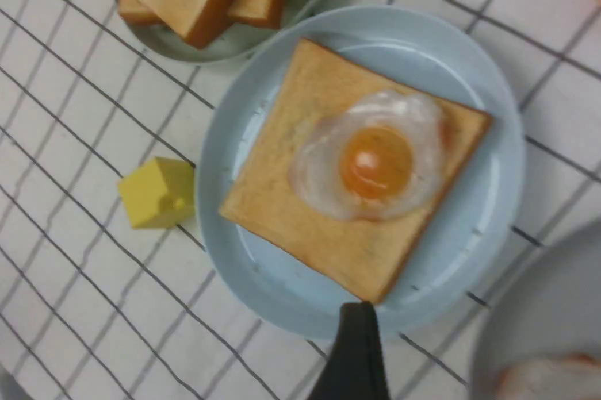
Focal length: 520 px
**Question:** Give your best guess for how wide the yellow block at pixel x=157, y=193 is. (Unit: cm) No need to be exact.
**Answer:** 5 centimetres

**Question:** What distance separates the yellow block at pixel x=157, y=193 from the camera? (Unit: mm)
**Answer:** 336 millimetres

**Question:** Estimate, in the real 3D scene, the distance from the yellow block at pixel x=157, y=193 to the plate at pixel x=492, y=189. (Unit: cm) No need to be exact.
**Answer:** 20 centimetres

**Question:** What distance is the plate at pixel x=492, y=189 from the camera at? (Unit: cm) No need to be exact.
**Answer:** 28 centimetres

